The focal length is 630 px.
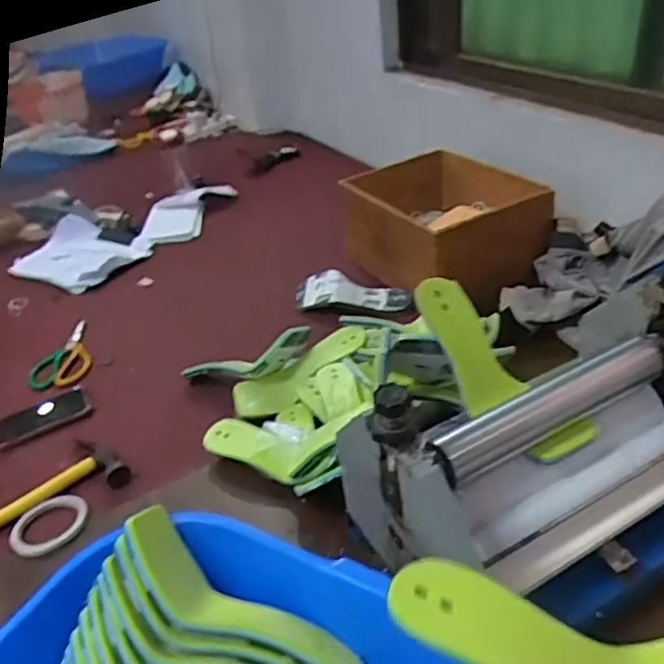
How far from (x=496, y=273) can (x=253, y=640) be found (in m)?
0.776

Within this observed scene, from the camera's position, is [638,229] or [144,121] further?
[144,121]

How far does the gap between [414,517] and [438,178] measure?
888 millimetres

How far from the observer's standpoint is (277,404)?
93.5 cm

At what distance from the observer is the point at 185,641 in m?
0.488

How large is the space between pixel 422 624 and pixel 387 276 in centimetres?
91.0

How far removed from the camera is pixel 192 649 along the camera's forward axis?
1.597ft

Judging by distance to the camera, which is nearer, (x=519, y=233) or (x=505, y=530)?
(x=505, y=530)

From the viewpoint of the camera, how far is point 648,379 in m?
0.640

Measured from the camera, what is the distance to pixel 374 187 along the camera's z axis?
123.5 cm

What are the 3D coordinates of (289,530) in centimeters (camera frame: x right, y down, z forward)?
(-5.3, 24.6, 78.0)

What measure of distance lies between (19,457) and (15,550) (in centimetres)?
18.3

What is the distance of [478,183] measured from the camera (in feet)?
4.101

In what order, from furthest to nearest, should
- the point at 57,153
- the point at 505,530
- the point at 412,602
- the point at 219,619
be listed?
the point at 57,153 → the point at 505,530 → the point at 219,619 → the point at 412,602

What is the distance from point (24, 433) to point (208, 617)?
1.974ft

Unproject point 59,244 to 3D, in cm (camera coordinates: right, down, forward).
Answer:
(-65.9, -21.1, 152.9)

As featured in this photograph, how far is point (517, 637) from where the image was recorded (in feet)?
1.165

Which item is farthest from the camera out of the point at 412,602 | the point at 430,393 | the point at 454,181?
the point at 454,181

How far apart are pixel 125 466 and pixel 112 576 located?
1.168 ft

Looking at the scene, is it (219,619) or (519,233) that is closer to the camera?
(219,619)

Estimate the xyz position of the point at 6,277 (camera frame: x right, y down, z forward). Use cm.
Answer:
(-72.1, -12.1, 139.7)

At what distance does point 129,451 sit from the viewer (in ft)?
3.034

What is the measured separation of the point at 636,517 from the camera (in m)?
0.614
